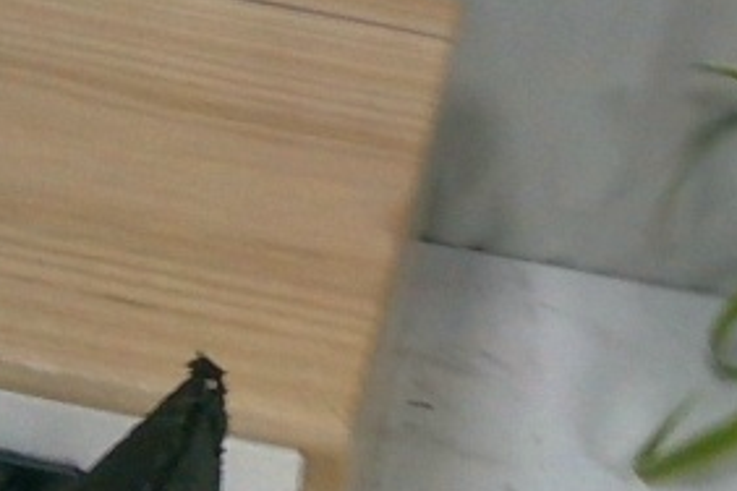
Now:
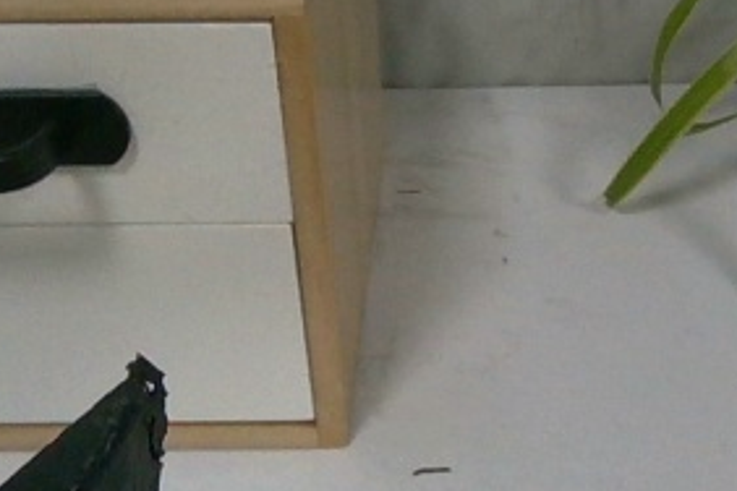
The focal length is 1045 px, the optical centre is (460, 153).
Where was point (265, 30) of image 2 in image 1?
[294, 460]
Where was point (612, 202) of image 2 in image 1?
[641, 471]
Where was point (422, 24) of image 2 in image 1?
[472, 191]
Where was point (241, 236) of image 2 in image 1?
out of view
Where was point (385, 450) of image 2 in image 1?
out of view
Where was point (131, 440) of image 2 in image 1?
on the gripper
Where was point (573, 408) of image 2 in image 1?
out of view
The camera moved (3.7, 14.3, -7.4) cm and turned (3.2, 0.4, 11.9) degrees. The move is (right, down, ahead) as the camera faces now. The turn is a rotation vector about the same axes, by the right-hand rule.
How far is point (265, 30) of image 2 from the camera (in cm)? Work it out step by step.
Match in image 1: (294, 460)
Lens distortion: small
With the camera's turn undone = (294, 460) rotated by (-3.2, -0.4, -11.9) degrees = (358, 554)
Shift in y = 554 - 30 = 524 px
Pixels from centre = 554 - 153 = 401 px
Depth = (focal length * move down - pixels from centre * move ahead) / shift = (1045 * 14.3 - 401 * (-7.4)) / 524 = (14943.5 - (-2967.4)) / 524 = 17910.9 / 524 = 34.2 cm
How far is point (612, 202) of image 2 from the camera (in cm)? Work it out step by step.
Match in image 1: (641, 471)
Lens distortion: small
With the camera's turn undone = (641, 471) rotated by (-3.2, -0.4, -11.9) degrees = (705, 490)
Shift in y = 490 - 202 = 288 px
Pixels from centre = 490 - 153 = 337 px
Depth = (focal length * move down - pixels from centre * move ahead) / shift = (1045 * 14.3 - 337 * (-7.4)) / 288 = (14943.5 - (-2493.8)) / 288 = 17437.3 / 288 = 60.5 cm
